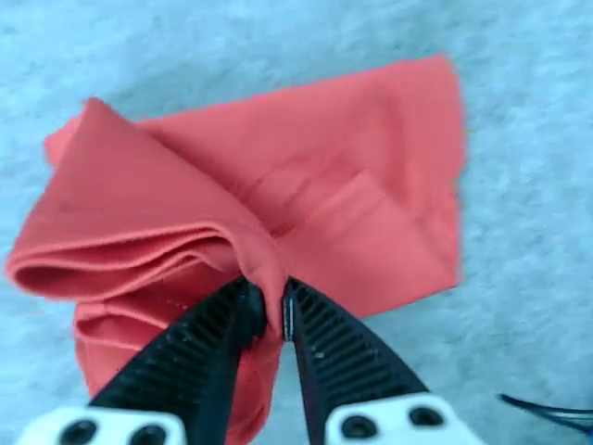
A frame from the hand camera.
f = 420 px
Measure how far the surface at (510, 348) and the surface at (334, 258) are from each other.
=> They're about 13.8 centimetres apart.
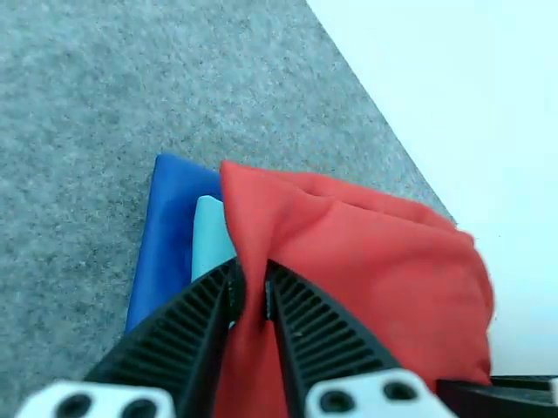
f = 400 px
Measure how far the blue shirt at (166, 235) and the surface at (455, 59) are from each other.
=> They're about 33.5 centimetres apart.
